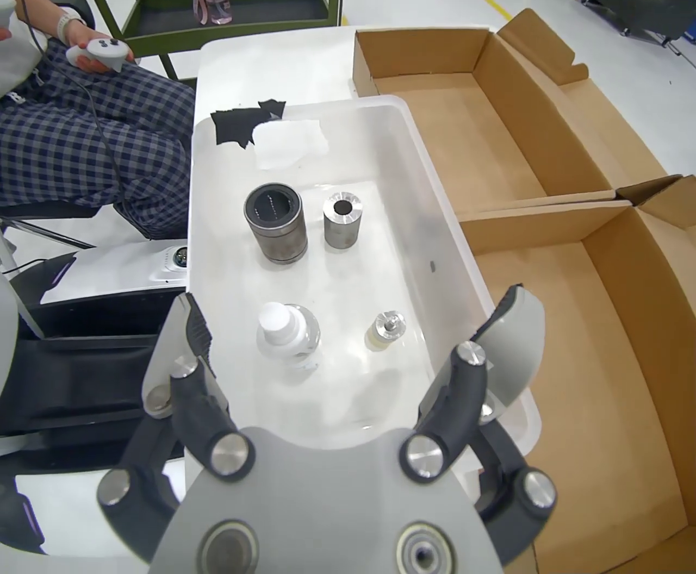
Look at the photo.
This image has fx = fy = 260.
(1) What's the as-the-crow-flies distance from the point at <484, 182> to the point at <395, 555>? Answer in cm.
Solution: Roughly 37.5 cm in a straight line.
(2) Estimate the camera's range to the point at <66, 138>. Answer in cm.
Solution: I'd say 39.9 cm.
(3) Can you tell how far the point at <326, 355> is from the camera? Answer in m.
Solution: Looks like 0.249 m.
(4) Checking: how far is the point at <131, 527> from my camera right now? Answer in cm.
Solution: The camera is 5.8 cm from the point at <131, 527>.
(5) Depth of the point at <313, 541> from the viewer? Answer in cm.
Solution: I'd estimate 4.5 cm.
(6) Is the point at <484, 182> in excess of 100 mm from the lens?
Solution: yes
